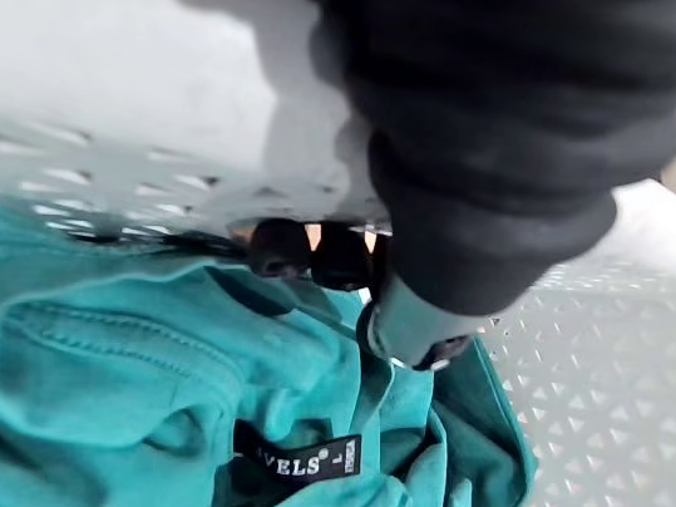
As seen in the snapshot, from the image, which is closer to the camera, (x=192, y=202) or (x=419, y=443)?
(x=192, y=202)

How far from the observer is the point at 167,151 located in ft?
0.20

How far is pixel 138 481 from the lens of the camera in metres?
0.10

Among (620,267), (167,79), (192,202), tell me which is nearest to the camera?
(167,79)

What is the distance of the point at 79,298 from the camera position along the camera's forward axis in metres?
0.10

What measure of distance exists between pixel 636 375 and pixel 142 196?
9.08 inches

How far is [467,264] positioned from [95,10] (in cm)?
6.2

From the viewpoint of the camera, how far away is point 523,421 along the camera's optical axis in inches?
8.31

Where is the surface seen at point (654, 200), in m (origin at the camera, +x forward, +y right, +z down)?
(0.106, 0.087, -0.015)

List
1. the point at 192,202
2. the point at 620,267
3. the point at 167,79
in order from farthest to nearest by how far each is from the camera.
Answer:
1. the point at 620,267
2. the point at 192,202
3. the point at 167,79

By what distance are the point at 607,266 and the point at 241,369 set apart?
0.14m

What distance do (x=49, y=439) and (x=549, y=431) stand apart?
219 millimetres

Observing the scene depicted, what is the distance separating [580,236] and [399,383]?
14.1 centimetres

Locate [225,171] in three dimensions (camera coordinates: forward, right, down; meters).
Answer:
(0.069, -0.021, -0.015)

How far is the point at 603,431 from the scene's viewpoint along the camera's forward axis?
194 millimetres

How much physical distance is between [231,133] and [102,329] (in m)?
0.07

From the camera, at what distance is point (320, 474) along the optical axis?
146mm

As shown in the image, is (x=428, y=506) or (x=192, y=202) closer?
(x=192, y=202)

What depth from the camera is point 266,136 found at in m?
0.06

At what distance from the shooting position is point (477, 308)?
2.90 inches

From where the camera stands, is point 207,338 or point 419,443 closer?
point 207,338

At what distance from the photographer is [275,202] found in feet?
0.29

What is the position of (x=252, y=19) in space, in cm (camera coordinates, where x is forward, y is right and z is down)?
(4.9, -1.1, -3.0)
